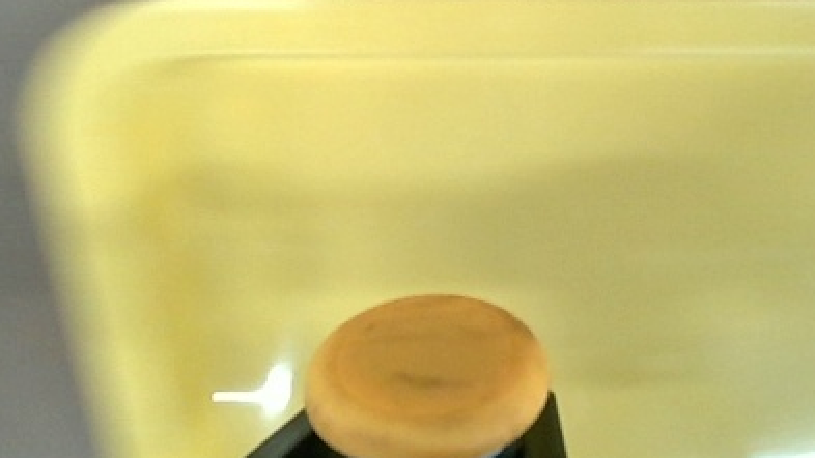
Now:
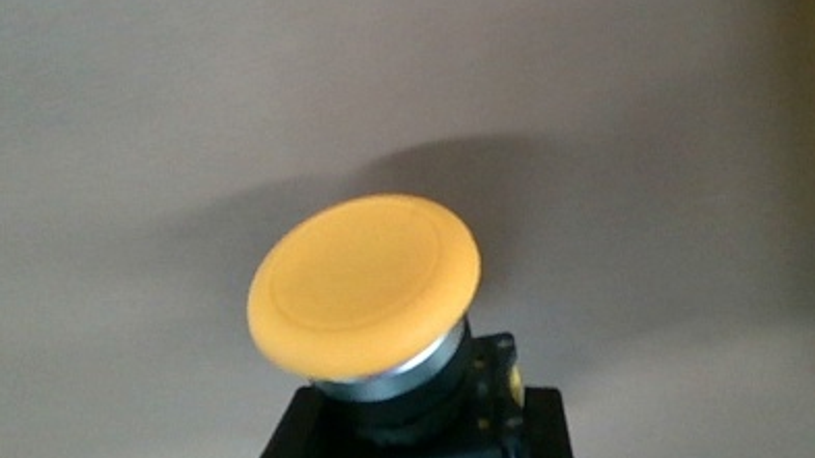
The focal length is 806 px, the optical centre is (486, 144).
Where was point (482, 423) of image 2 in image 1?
moved
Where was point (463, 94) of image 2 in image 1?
out of view
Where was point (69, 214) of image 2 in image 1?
out of view
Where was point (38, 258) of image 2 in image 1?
out of view
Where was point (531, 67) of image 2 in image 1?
out of view
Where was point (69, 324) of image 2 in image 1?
out of view
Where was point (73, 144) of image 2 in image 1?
out of view
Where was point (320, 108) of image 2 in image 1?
out of view
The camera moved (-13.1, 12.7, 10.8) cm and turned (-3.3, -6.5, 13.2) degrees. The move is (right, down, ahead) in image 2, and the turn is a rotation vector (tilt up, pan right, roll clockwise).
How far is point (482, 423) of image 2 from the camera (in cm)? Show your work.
Match in image 1: it moved, so can't triangulate
Depth ≈ 14.8 cm
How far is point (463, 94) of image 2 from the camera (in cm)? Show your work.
Match in image 1: out of view, so can't triangulate
Depth ≈ 16.5 cm
